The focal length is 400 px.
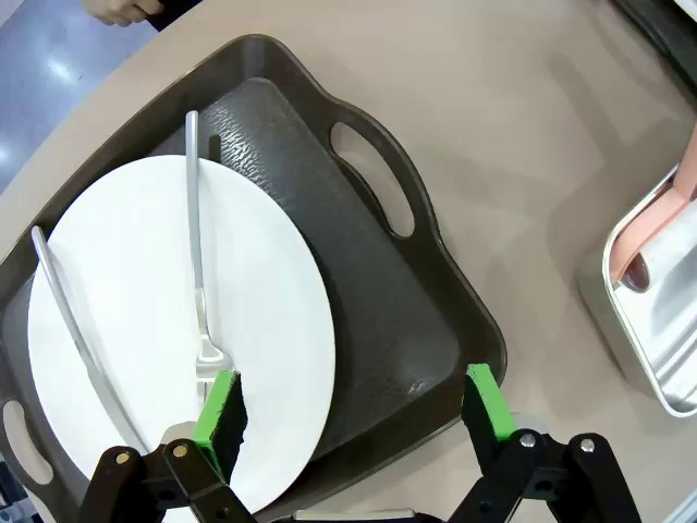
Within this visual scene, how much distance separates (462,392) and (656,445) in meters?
0.17

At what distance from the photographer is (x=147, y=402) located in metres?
0.24

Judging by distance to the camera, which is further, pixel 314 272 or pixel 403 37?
pixel 403 37

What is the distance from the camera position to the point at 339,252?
9.48 inches

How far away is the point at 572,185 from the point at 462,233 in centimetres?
8.7

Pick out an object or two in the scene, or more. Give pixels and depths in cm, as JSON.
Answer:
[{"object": "white plate", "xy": [142, 306], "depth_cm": 24.3}, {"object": "knife", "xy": [69, 318], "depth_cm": 23.9}, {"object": "fork", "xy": [195, 250], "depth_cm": 22.9}]

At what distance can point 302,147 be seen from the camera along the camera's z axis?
25.1 cm

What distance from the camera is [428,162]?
24.5 cm

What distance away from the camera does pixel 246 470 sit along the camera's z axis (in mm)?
218

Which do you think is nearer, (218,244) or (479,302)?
(479,302)

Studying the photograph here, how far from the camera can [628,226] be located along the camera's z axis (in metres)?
0.17

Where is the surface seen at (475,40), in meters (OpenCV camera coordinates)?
(0.095, -0.169, 0.251)

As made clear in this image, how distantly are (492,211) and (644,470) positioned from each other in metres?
0.23

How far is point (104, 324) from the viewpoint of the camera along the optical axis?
24.3 centimetres

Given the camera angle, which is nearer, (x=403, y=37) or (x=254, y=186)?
(x=254, y=186)

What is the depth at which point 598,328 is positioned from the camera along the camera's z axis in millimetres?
221

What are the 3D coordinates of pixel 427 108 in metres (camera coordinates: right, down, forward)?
(0.054, -0.107, 0.249)

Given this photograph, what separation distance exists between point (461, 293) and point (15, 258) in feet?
1.17
